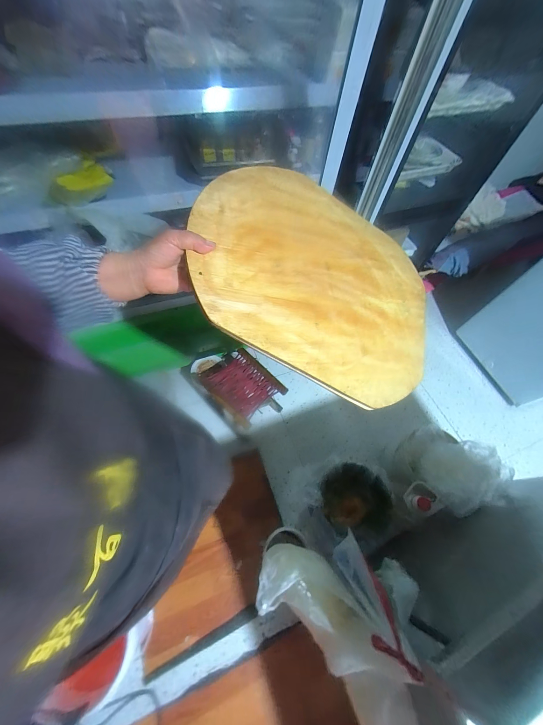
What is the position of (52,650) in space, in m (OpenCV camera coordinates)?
(-0.146, 0.191, 0.176)

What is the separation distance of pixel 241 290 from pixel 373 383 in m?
0.213

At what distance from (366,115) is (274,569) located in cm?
120.2

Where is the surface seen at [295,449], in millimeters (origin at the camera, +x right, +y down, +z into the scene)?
(97, 351, 1071)

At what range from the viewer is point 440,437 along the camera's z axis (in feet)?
2.849

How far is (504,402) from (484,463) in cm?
49.2

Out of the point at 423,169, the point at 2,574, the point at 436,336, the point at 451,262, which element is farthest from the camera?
the point at 436,336

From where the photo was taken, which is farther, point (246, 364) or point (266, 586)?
point (246, 364)

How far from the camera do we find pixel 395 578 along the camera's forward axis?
0.507 m

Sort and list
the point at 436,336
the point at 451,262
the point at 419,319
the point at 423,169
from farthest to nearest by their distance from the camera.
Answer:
1. the point at 436,336
2. the point at 451,262
3. the point at 423,169
4. the point at 419,319

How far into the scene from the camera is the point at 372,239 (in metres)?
0.457

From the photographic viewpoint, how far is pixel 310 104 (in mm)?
614

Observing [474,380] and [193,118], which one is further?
[474,380]

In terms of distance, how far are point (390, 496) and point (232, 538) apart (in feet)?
1.774

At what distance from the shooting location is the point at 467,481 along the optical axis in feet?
2.446

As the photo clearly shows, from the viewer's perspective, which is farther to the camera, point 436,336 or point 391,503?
point 436,336

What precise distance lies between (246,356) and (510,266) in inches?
48.57

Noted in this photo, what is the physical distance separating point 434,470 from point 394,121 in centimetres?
90.8

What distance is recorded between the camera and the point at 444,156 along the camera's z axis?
77.7 cm

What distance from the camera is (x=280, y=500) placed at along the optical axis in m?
0.988

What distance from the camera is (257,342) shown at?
30.8 centimetres

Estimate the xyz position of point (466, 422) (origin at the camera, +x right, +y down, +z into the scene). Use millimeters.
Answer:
(796, 238, 1073)

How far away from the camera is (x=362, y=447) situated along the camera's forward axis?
1.048 meters
